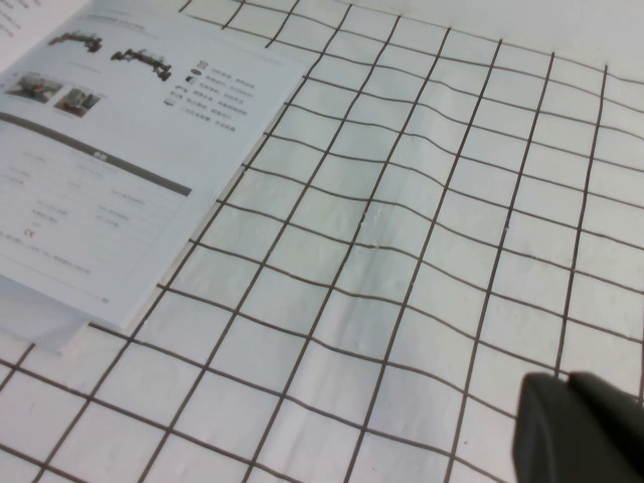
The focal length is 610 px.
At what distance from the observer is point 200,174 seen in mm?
429

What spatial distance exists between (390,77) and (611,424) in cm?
45.4

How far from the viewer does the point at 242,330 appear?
36.0 centimetres

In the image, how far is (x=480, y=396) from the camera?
344mm

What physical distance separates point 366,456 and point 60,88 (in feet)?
1.155

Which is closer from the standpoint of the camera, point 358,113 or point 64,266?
point 64,266

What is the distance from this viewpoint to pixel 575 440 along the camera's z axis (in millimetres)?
91

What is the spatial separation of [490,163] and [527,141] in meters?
0.042

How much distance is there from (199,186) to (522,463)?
342 millimetres

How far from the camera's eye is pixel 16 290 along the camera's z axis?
36.3cm

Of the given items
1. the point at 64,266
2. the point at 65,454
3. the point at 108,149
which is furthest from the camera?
the point at 108,149

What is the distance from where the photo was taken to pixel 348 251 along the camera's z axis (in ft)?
1.314

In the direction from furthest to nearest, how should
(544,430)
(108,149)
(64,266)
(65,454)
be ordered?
(108,149) > (64,266) > (65,454) > (544,430)

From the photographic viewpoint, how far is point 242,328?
14.20 inches

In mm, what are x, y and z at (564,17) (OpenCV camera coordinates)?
(208, -202, 524)

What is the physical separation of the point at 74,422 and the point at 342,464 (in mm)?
141

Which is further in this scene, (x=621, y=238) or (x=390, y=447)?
(x=621, y=238)

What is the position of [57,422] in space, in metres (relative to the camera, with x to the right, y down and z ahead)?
(-0.136, 0.087, 0.320)

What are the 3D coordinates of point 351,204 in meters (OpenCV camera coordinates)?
(0.022, -0.035, 0.425)

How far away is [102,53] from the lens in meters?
0.497

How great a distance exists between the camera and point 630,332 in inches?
14.84

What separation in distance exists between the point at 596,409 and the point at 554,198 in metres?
0.370

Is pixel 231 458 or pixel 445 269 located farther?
pixel 445 269
